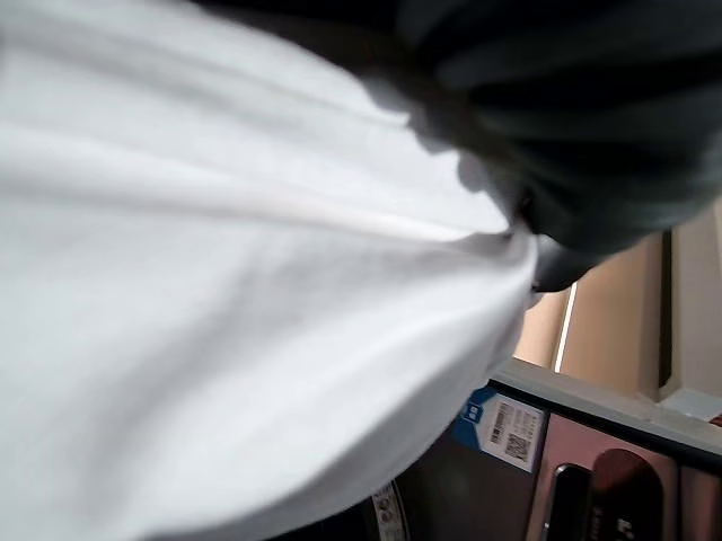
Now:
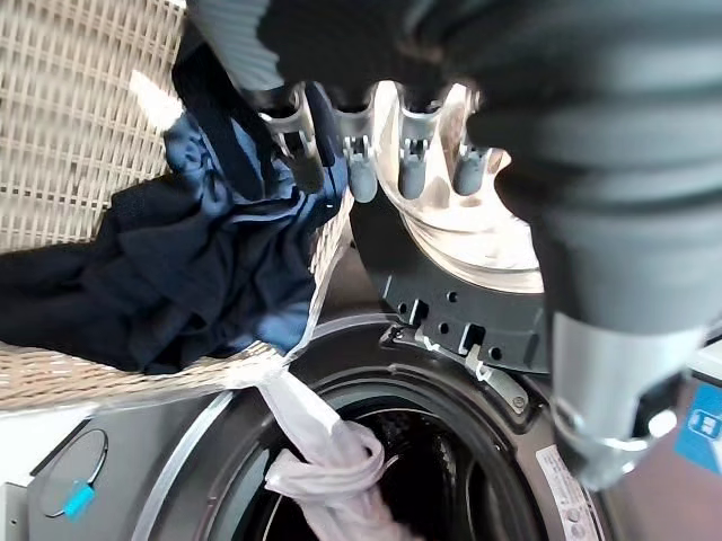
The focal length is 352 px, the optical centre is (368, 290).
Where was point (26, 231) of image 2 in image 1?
out of view
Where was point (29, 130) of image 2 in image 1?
out of view
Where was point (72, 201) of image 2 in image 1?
out of view
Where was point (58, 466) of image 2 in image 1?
out of view
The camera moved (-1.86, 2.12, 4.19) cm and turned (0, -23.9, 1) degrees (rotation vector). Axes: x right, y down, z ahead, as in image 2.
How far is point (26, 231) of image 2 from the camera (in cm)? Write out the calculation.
Same point in image 1: out of view, so can't triangulate
Estimated depth: about 24.0 cm
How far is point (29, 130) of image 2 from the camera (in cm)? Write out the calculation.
Same point in image 1: out of view, so can't triangulate
Estimated depth: about 22.0 cm
